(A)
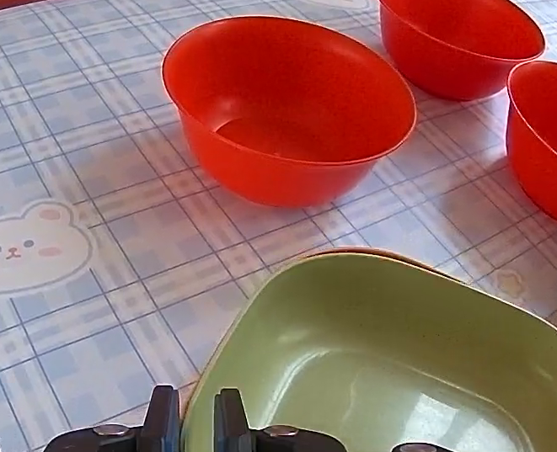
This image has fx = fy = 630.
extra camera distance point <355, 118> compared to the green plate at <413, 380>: 3.5 inches
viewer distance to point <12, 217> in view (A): 10.0 inches
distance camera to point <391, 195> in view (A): 12.2 inches
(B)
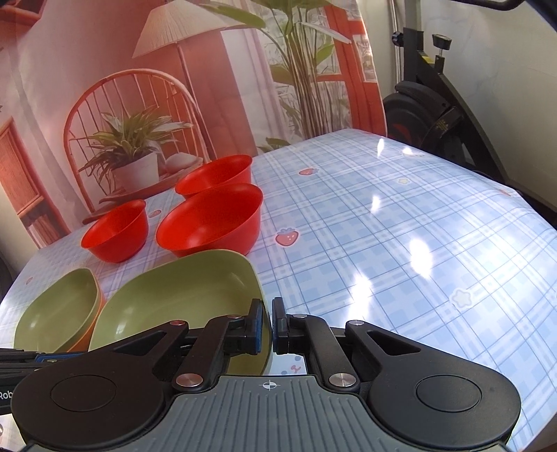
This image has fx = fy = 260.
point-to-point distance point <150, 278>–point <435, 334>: 8.8 inches
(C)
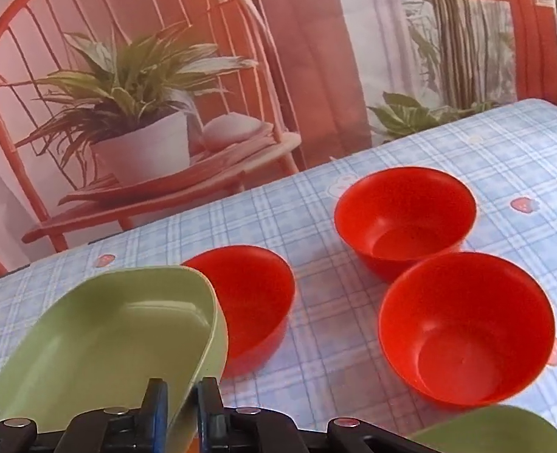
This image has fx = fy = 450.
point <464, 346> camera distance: 11.9 inches
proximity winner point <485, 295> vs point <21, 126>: point <485, 295>
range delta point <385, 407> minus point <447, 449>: 2.2 inches
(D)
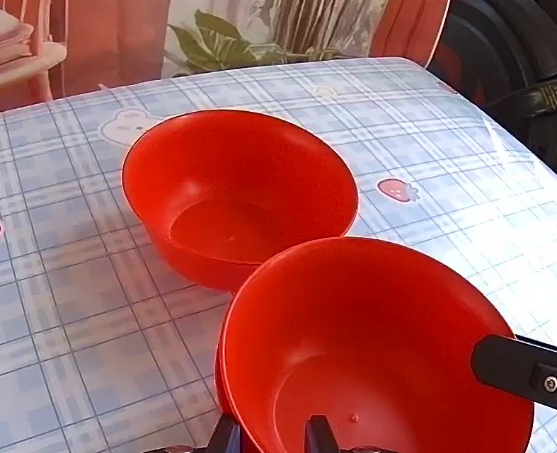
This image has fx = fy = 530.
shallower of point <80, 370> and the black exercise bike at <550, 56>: point <80, 370>
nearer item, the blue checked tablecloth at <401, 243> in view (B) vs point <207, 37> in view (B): the blue checked tablecloth at <401, 243> in view (B)
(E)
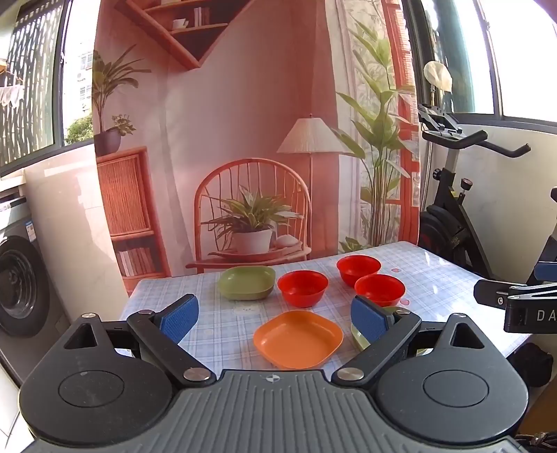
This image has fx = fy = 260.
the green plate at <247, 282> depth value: 26.5 inches
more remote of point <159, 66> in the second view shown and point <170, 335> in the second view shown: point <159, 66> in the second view shown
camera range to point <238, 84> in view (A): 12.2 inches
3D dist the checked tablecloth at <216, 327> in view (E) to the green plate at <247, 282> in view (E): 7.1 inches
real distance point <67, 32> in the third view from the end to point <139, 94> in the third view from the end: 5.3 inches
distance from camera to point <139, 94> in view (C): 23.3 inches
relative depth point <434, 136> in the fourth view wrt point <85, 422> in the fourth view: 8.8 inches
